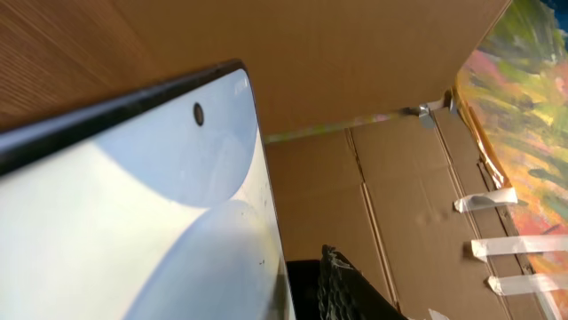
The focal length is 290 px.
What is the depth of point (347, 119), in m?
1.033
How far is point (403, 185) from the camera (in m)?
0.994
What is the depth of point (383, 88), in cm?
86.6
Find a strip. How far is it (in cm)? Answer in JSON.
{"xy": [477, 201], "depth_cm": 95.4}
